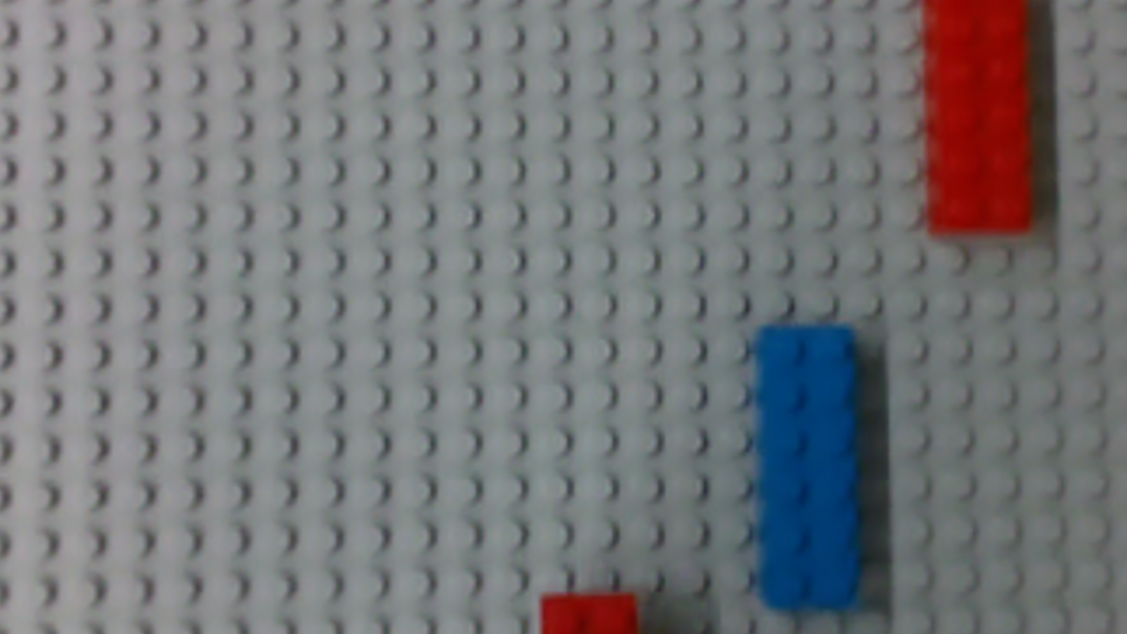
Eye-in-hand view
- If you had to point to where the blue block at (806, 355) is, would you point right or left of centre?
- Right.
- Would cropping away the left half of this picture keep the grey studded baseplate at (208, 71) in view?
- No.
- If this photo were mirrored left-to-right, would the grey studded baseplate at (208, 71) appear on the right or left of the blue block at (806, 355)?
- Right.
